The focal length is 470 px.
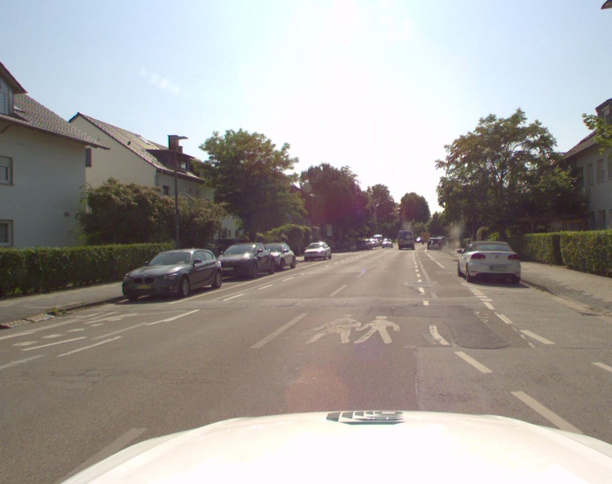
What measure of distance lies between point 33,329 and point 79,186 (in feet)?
58.4

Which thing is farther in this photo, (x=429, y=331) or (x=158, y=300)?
(x=158, y=300)

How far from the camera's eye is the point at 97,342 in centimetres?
778

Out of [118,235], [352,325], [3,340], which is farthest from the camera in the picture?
[118,235]

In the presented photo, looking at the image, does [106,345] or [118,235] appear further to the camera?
[118,235]

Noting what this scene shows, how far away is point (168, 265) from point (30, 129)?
12.6m

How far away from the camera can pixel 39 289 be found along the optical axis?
16.3 m

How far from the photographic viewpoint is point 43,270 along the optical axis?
53.4 feet

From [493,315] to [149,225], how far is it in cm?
2033

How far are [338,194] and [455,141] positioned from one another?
32.4m

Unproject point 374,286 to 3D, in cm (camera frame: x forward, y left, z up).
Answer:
(1427, -220, -136)

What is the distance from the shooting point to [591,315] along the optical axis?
8.24m

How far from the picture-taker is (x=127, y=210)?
2509 cm

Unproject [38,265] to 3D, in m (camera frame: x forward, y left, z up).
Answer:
(16.05, 8.37, -0.71)

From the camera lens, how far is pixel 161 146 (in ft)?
147

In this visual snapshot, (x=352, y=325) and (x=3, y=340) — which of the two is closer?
(x=352, y=325)

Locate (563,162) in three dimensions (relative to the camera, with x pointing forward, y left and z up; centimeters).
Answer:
(3137, -1849, 562)

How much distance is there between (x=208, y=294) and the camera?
47.4 feet

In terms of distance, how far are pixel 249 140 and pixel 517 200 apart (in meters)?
20.8

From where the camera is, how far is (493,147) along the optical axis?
31091mm

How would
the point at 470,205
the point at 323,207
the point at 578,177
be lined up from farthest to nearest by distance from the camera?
the point at 323,207 → the point at 470,205 → the point at 578,177

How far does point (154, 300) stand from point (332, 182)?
2173 inches

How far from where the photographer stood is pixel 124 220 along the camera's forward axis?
25.2m
